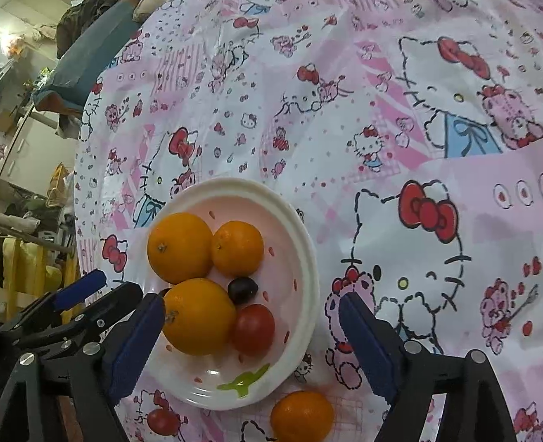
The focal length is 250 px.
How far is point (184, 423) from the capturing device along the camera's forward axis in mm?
180

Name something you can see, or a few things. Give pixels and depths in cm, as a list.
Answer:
- small mandarin [237,249]: 18.5 cm
- white plate [303,242]: 17.1 cm
- red tomato [252,329]: 16.2 cm
- dark grape [242,290]: 18.6 cm
- small tomato [163,422]: 17.3 cm

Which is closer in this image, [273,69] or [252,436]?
[252,436]

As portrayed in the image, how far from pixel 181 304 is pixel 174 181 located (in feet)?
0.513

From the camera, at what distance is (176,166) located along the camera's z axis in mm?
277

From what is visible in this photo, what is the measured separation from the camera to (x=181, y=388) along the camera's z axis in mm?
173

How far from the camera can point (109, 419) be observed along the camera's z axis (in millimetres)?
38

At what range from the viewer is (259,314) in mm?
168

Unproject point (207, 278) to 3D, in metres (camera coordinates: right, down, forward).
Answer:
(-0.053, 0.048, 0.205)

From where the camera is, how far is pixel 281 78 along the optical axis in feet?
0.786

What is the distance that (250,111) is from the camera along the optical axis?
0.797 ft

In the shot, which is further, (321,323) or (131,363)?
(321,323)

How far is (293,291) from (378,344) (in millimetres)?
104

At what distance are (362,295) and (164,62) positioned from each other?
0.451 m

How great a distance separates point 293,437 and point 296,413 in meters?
0.019

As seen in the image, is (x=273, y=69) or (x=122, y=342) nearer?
(x=122, y=342)

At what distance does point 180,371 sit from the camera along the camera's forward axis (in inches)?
7.45

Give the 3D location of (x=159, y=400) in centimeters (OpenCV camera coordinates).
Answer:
(-11.4, 18.8, 20.0)
